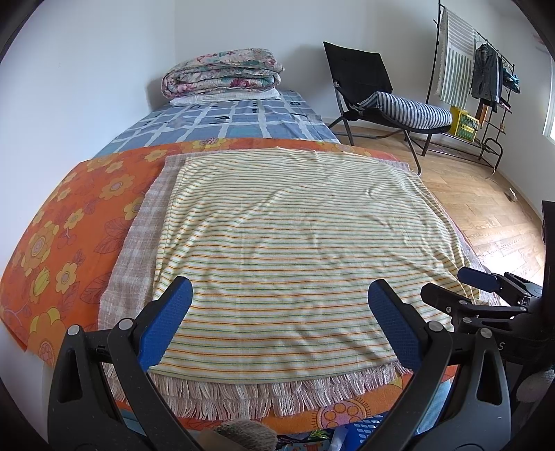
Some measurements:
[request] Could you tell me how far apart pixel x=187, y=213 and pixel x=263, y=108 really are? (in cm)
[reply] 83.1 cm
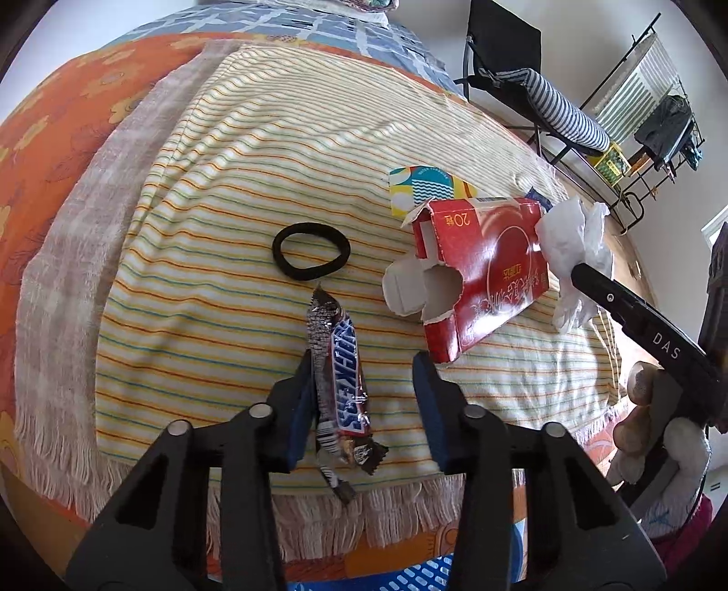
[request] Could you tell me how far apart pixel x=326, y=269 and pixel x=414, y=362 really are? (in cm)
[reply] 6.5 cm
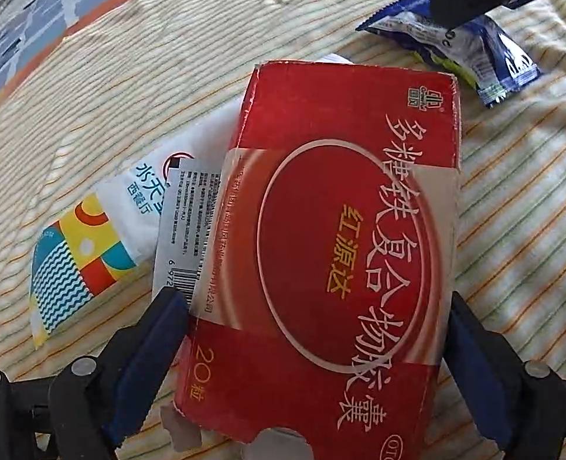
[request] Could you tell me how far apart pixel x=279, y=322 and pixel x=439, y=233 really are? (in cm)
[reply] 5.2 cm
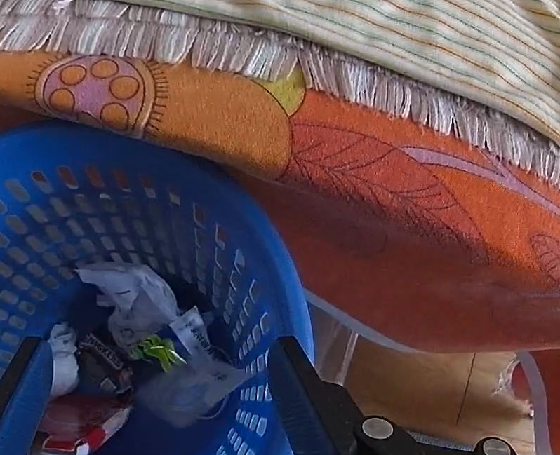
[request] Could you tell me how far apart pixel x=432, y=6 and pixel x=332, y=132 really are? (in cm)
[reply] 9.8 cm
